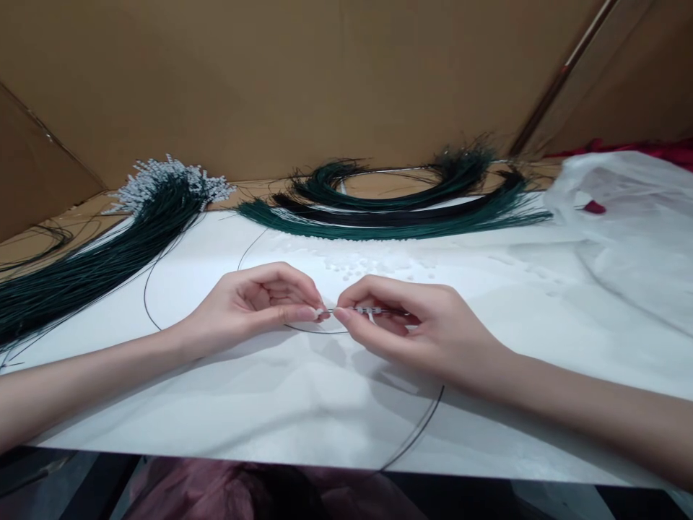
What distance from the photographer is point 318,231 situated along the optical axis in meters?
0.331

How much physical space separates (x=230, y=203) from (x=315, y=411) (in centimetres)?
43.6

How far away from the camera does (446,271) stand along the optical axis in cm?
27.3

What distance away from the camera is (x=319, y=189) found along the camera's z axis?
0.414 m

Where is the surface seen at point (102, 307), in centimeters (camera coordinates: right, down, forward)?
(-26.8, 6.9, 20.5)

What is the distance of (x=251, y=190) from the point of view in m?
0.453

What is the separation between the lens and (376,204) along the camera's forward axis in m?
0.373

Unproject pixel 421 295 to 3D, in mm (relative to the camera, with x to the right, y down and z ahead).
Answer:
(42, 27, 142)

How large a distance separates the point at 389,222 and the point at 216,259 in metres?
0.261

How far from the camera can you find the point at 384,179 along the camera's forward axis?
0.488m

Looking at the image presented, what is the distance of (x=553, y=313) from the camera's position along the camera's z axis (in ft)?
0.760

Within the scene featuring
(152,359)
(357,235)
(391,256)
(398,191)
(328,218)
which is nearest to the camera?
(152,359)

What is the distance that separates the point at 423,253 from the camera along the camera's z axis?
0.973 feet

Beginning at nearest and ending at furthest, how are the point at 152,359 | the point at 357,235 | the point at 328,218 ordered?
1. the point at 152,359
2. the point at 357,235
3. the point at 328,218

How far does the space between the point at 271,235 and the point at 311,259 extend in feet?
0.316

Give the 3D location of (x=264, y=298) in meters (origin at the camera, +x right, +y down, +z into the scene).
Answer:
(-0.071, 0.045, 0.189)

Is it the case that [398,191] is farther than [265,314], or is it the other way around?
[398,191]

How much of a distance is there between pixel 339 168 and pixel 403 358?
19.51 inches

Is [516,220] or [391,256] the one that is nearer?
[391,256]

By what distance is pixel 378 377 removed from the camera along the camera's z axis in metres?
0.174

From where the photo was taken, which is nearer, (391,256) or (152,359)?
(152,359)

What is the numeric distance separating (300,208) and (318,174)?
121 mm

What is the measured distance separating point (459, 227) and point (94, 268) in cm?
46.3
